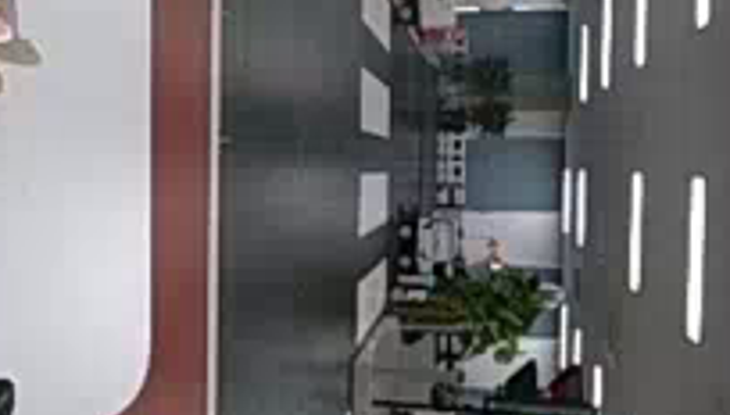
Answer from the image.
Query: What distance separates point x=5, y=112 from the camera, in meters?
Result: 0.385 m
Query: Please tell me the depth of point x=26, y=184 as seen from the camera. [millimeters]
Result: 404 mm
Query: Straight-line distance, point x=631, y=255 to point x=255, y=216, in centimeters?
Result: 614.3 cm
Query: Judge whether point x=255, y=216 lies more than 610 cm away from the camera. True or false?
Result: false
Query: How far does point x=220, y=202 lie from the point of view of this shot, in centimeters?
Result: 324.2 cm
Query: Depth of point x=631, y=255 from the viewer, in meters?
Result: 8.803 m
